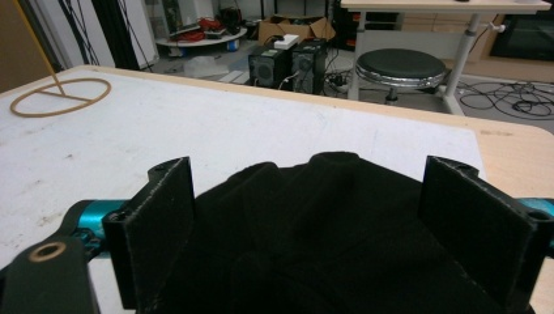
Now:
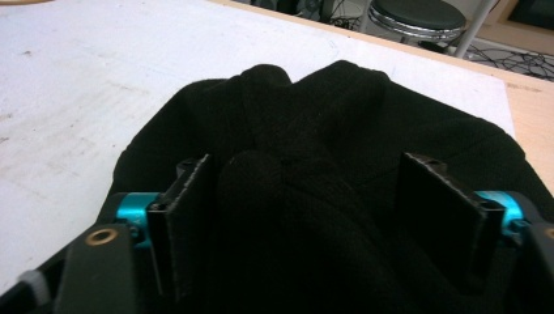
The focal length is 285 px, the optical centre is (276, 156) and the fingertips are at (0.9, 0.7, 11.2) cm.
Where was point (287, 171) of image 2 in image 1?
[274, 264]
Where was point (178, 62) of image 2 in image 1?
[191, 149]
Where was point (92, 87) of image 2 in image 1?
[123, 180]
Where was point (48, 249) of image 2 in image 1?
out of view
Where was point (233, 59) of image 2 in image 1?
[237, 141]
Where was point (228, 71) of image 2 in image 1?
[233, 153]
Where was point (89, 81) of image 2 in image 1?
[120, 176]
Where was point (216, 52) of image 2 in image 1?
[222, 137]
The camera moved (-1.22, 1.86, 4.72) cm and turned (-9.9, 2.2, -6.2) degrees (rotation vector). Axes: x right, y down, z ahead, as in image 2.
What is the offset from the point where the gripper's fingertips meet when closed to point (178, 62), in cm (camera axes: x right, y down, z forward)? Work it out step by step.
Same point in image 1: (191, 149)
Lens distortion: small
With the camera's turn undone = (191, 149) rotated by (9.9, -2.2, 6.2) degrees = (181, 89)
Parallax in y = 89 - 62 = 27 px
Pixels from centre = 89 - 156 = -67 px
Depth = (focal length * move down - pixels from centre * move ahead) / parallax = (285 * 1.86 - (-67) * 4.72) / 27 = (530.1 - (-316.24)) / 27 = 846.34 / 27 = 31.3 cm
Right of the camera ~ -10.9 cm
Down from the camera ~ -10.4 cm
Offset = (right, down, depth) - fingertips = (-10.9, -10.4, 31.3) - (0.9, 0.7, 11.2) = (-11.8, -11.1, 20.1) cm
Is that point where the fingertips would close? no
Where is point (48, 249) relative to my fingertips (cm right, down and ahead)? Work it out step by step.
Same point in image 1: out of view, so can't triangulate
Depth by eye ~ 16.1 cm
Right of the camera = (x - centre x) * depth / focal length = (48 - 276) * 16.1 / 285 = -12.9 cm
Down from the camera = (y - centre y) * depth / focal length = (249 - 156) * 16.1 / 285 = 5.3 cm
Offset = (right, down, depth) - fingertips = (-12.9, 5.3, 16.1) - (0.9, 0.7, 11.2) = (-13.8, 4.6, 4.9) cm
Is that point where the fingertips would close? no
